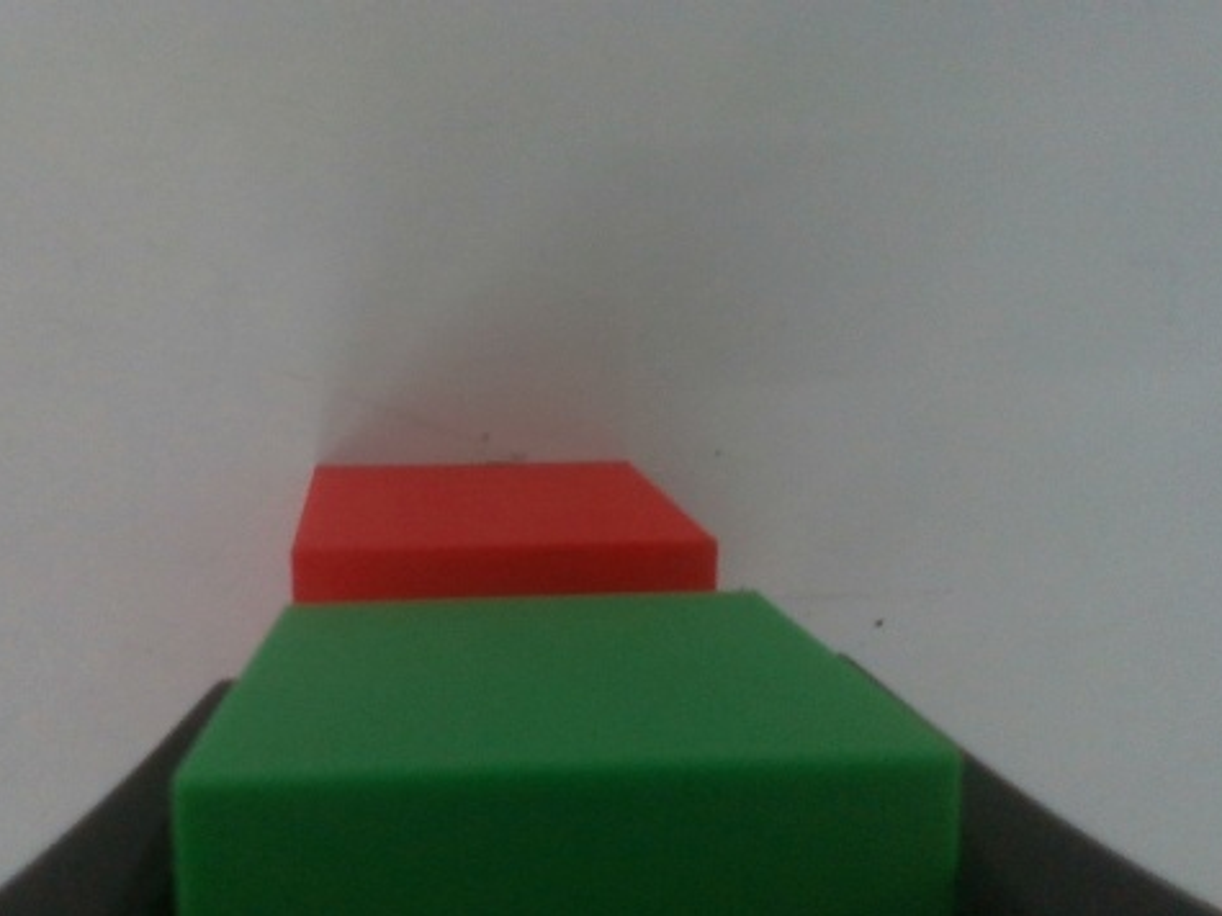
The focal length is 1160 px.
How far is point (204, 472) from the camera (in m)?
0.174
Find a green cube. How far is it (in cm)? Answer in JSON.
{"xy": [562, 750], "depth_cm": 8.7}
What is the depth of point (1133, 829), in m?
0.200
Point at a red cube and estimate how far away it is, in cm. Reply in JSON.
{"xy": [505, 531], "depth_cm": 14.7}
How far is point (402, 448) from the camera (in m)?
0.177
